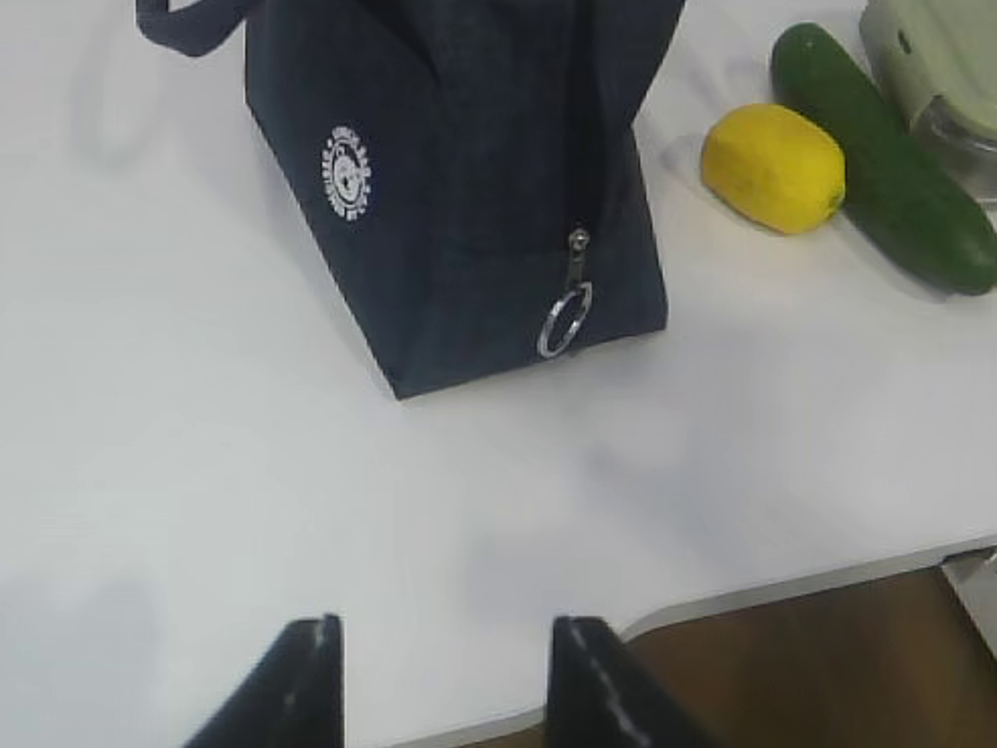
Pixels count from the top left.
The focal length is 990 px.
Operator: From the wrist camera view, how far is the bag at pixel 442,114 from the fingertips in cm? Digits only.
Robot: 22.7
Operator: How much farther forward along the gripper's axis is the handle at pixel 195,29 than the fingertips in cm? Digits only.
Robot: 25.1
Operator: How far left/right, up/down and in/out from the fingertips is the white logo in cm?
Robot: left by 3.3; up by 2.8; forward by 27.2
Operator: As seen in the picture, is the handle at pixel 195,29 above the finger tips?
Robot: yes
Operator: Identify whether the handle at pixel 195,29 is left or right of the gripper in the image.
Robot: left
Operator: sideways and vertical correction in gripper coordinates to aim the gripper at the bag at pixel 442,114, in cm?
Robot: right by 0.1; up by 5.2
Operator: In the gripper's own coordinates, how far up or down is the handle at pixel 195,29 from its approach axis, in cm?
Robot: up by 7.6
